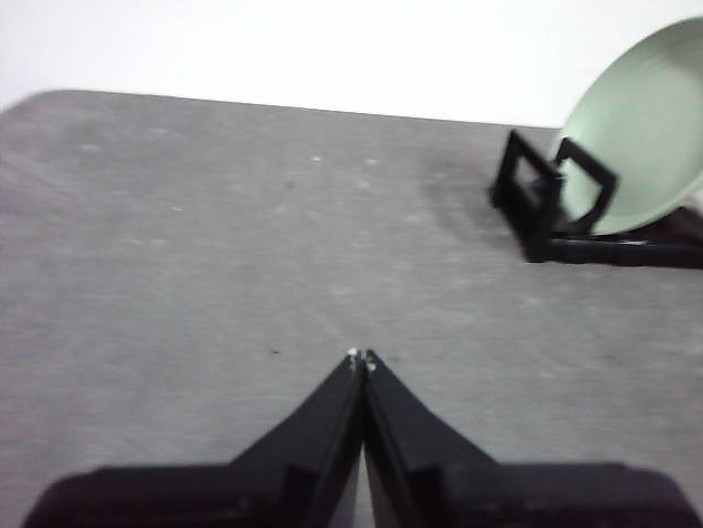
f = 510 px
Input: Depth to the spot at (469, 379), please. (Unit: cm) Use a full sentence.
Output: Relative to the camera, the spot at (469, 379) sits at a depth of 30.5 centimeters.
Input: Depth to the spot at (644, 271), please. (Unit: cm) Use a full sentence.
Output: Relative to the camera, the spot at (644, 271) sits at a depth of 43.9 centimeters.
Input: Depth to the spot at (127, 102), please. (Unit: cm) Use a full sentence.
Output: Relative to the camera, the spot at (127, 102) sits at a depth of 67.9 centimeters.
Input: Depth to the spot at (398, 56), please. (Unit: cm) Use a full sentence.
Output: Relative to the camera, the spot at (398, 56) sits at a depth of 72.0 centimeters.
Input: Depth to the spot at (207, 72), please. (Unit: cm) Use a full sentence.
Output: Relative to the camera, the spot at (207, 72) sits at a depth of 70.7 centimeters.
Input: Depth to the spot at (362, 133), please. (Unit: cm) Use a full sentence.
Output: Relative to the camera, the spot at (362, 133) sits at a depth of 67.2 centimeters.
